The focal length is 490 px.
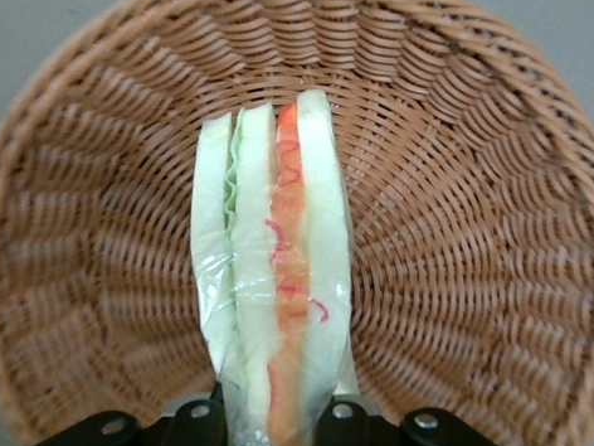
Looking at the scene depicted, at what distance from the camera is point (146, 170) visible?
0.252 m

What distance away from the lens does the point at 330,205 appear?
152mm

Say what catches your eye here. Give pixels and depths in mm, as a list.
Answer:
- basket (476, 237): 246 mm
- sandwich (273, 286): 143 mm

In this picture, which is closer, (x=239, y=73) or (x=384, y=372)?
(x=239, y=73)

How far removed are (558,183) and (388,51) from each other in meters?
0.094

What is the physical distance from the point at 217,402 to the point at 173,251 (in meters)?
0.142

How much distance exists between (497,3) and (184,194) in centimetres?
18.6

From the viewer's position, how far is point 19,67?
0.256 metres

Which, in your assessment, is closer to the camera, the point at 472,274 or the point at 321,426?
the point at 321,426

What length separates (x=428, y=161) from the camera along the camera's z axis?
0.241m

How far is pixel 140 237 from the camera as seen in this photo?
10.14 inches

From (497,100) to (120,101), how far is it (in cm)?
16.8

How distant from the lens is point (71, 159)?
0.230m

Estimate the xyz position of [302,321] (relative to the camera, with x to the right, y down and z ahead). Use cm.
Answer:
(0.2, 2.8, 13.7)

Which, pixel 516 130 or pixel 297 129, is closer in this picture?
pixel 297 129

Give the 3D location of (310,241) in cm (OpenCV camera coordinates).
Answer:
(0.4, 0.5, 14.8)

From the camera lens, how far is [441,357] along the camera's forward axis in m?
0.258

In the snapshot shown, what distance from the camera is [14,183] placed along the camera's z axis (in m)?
0.217
